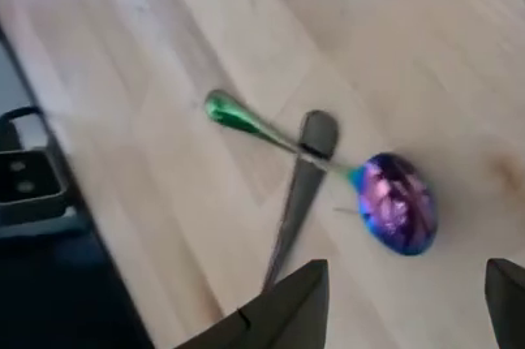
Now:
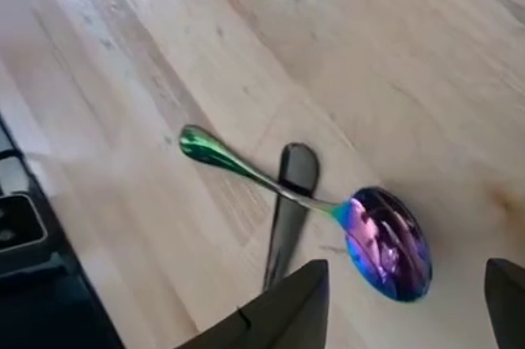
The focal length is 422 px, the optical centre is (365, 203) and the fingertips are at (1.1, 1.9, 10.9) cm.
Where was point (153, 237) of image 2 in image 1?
[170, 196]
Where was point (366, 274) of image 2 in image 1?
[374, 232]
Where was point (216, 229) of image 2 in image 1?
[235, 189]
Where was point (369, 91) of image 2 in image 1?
[391, 65]
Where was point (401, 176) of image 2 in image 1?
[415, 144]
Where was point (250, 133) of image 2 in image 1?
[274, 99]
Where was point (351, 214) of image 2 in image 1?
[364, 177]
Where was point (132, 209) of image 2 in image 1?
[151, 168]
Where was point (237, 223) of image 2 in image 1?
[256, 183]
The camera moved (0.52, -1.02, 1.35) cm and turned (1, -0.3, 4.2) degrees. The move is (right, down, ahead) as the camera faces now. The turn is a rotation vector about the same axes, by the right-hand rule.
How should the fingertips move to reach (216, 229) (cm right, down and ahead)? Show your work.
Same point in image 1: (235, 189)
Lens distortion: small
With the camera's turn undone = (235, 189) rotated by (-1, 0.3, -4.2) degrees = (237, 206)
Parallax in y = 206 - 229 = -23 px
Pixels from centre = 206 - 203 = 3 px
Depth = (focal length · move down - pixels from centre · move ahead) / parallax = (422 · (-1.02) - 3 · 1.35) / (-23) = (-430.44 - 4.05) / (-23) = -434.49 / (-23) = 18.9 cm
Right of the camera = (x - centre x) · depth / focal length = (216 - 365) · 18.9 / 422 = -6.7 cm
Down from the camera = (y - centre y) · depth / focal length = (229 - 203) · 18.9 / 422 = 1.2 cm
From the fingertips = (right, down, depth) - fingertips = (-6.7, 1.2, 18.9) - (1.1, 1.9, 10.9) = (-7.8, -0.7, 8.0) cm
Between the fingers? no
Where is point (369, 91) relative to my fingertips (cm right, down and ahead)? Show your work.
Same point in image 1: (391, 65)
Lens distortion: small
With the camera's turn undone = (391, 65) rotated by (-1, 0.3, -4.2) degrees = (383, 71)
Parallax in y = 71 - 91 = -20 px
Pixels from centre = 71 - 203 = -132 px
Depth = (focal length · move down - pixels from centre · move ahead) / parallax = (422 · (-1.02) - (-132) · 1.35) / (-20) = (-430.44 - (-178.2)) / (-20) = -252.24 / (-20) = 12.6 cm
Right of the camera = (x - centre x) · depth / focal length = (369 - 365) · 12.6 / 422 = 0.1 cm
Down from the camera = (y - centre y) · depth / focal length = (91 - 203) · 12.6 / 422 = -3.3 cm
From the fingertips = (right, down, depth) - fingertips = (0.1, -3.3, 12.6) - (1.1, 1.9, 10.9) = (-1.0, -5.2, 1.7) cm
Between the fingers? no
